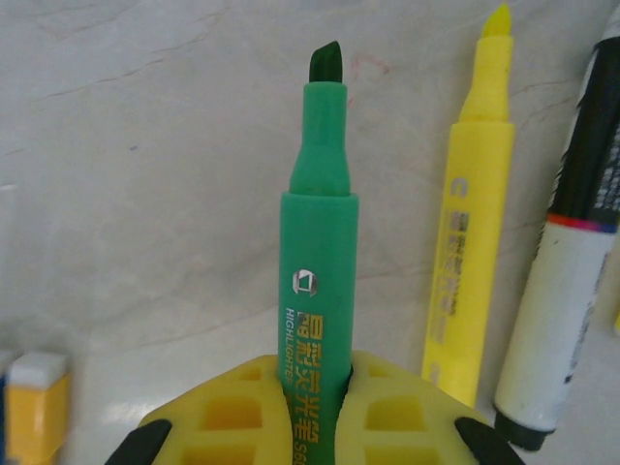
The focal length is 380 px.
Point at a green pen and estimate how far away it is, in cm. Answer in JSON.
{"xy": [320, 207], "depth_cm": 6.6}
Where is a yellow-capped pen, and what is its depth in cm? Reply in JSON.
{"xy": [482, 133], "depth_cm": 9.0}
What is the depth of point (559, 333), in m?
0.098
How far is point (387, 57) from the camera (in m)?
0.098
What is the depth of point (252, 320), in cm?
11.4
